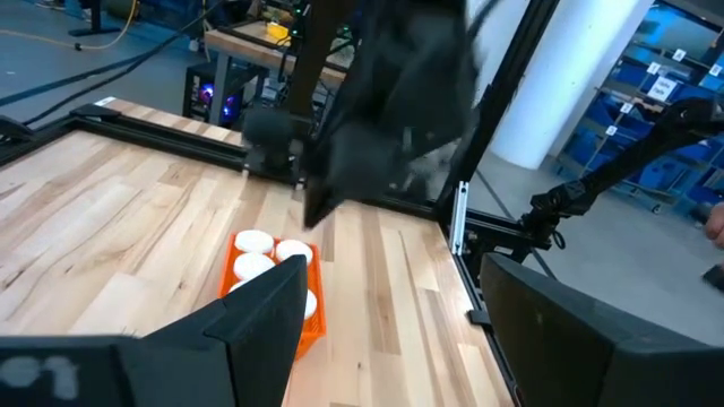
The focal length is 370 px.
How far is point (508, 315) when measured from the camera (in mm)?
89

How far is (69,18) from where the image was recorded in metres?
4.445

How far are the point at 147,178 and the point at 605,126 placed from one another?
597.4cm

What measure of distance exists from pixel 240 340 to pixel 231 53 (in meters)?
2.111

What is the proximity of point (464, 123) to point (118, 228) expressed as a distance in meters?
0.469

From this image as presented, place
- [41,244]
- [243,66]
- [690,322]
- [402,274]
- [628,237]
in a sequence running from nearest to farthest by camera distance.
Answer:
1. [41,244]
2. [402,274]
3. [243,66]
4. [690,322]
5. [628,237]

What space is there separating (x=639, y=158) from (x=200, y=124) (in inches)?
36.21

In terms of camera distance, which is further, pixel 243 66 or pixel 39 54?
pixel 39 54

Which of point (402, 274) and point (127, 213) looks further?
point (402, 274)

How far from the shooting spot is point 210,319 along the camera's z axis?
0.218ft

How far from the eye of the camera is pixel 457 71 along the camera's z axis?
9.31 inches

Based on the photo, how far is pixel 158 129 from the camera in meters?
0.727

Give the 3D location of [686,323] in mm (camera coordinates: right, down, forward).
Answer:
(2587, 937, 2917)

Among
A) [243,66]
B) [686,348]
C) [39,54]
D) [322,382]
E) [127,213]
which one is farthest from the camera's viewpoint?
[39,54]

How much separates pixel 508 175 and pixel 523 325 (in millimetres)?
5276

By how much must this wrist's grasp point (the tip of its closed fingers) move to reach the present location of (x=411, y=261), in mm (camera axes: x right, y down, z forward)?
(72, 76, 537)

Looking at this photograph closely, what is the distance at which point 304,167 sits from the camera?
332mm

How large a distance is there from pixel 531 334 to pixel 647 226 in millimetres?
6302

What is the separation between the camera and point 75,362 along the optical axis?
0.114 feet

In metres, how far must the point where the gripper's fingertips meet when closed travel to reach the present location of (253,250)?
0.353

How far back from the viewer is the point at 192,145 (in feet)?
2.389

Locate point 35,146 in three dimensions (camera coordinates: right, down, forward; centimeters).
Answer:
(-51.6, -9.6, 56.7)

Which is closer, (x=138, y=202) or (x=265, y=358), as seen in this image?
(x=265, y=358)

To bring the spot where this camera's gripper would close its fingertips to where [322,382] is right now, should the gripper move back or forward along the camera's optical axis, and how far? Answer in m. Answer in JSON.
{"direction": "forward", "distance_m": 0.283}

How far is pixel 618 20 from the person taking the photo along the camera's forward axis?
15.106ft

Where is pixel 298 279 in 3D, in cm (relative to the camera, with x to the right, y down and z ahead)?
(-1.7, 1.8, 9.3)

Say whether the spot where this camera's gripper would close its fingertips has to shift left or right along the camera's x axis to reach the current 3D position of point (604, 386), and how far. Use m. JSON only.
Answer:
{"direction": "right", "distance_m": 0.029}
